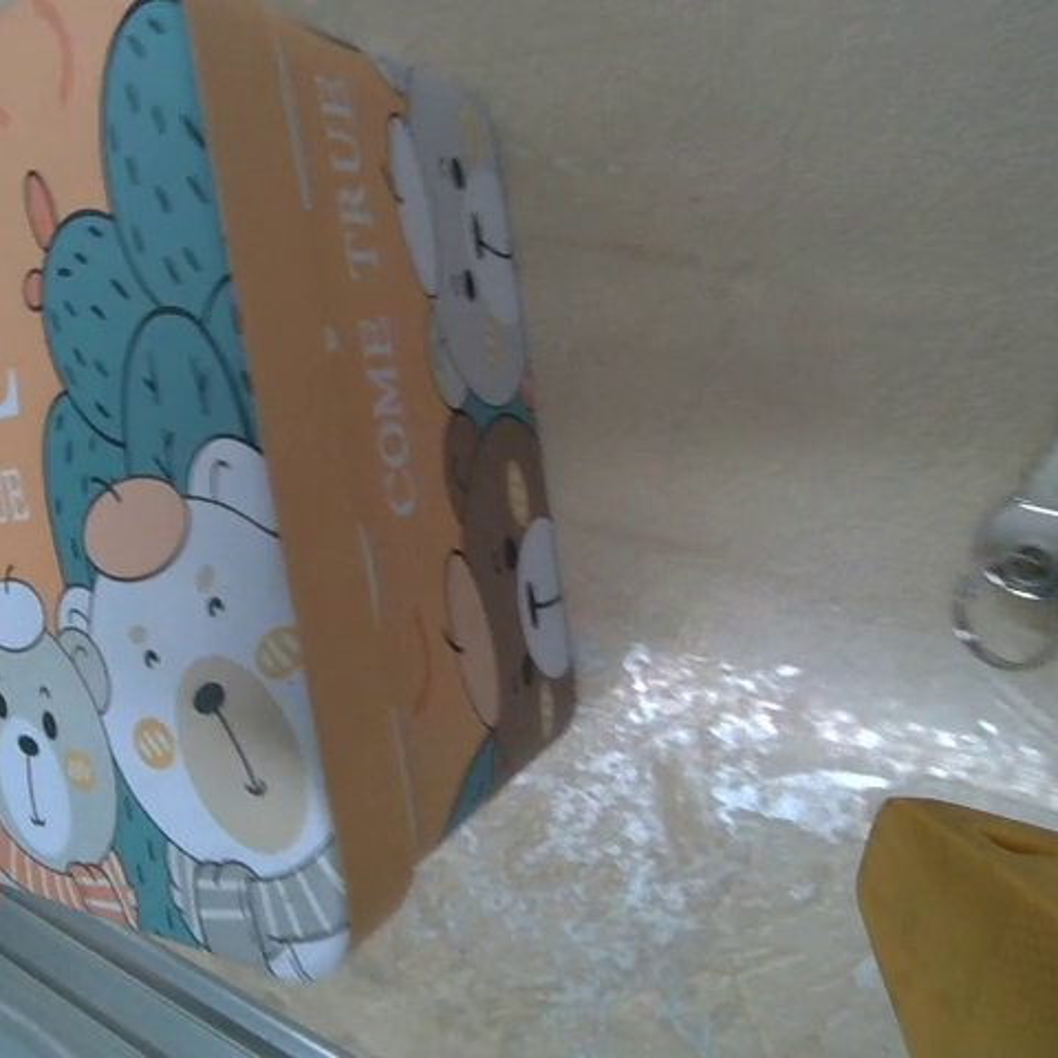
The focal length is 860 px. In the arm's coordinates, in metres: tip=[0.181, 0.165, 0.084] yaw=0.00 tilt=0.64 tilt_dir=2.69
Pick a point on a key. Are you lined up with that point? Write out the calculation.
Key: pixel (1037, 530)
Spot straight below the gripper: (662, 660)
Error right in the image ≈ 0.052 m
Error up in the image ≈ 0.029 m
Image right, in the arm's axes = (cos(yaw), sin(yaw)) = (cos(0.00), sin(0.00)) = (1.000, 0.000)
Image up, in the arm's axes = (-sin(yaw), cos(yaw)) = (0.000, 1.000)
Move = error right × image right + error up × image up = 0.052 × (1.000, 0.000) + 0.029 × (0.000, 1.000) = (0.052, 0.029) m
New position = tip + move = (0.181, 0.165) + (0.052, 0.029) = (0.233, 0.194) m
Distance to move = √(0.052² + 0.029²) = 0.060 m
Lined up (within 0.02 m)? 0.060 ≥ 0.02, so no
